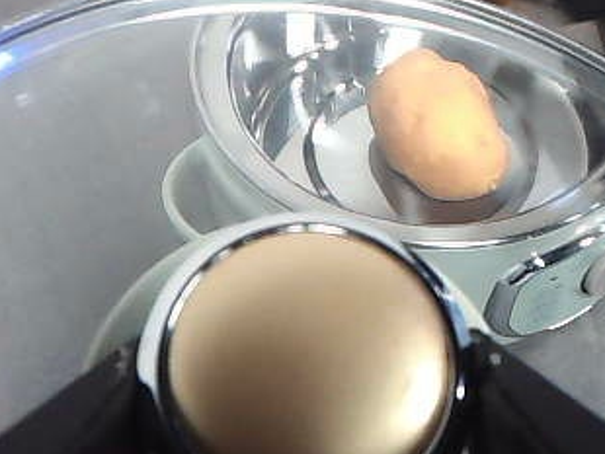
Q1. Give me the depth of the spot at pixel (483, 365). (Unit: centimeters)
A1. Roughly 11.7 centimeters.

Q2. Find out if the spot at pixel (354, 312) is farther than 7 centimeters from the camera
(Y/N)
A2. Y

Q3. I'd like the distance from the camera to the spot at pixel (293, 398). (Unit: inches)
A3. I'd say 4.2 inches.

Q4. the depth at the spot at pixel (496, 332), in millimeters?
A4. The camera is 425 millimeters from the spot at pixel (496, 332).

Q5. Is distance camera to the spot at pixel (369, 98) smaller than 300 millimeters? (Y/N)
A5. N

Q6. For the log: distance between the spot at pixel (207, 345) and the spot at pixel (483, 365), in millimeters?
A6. Close to 36 millimeters.

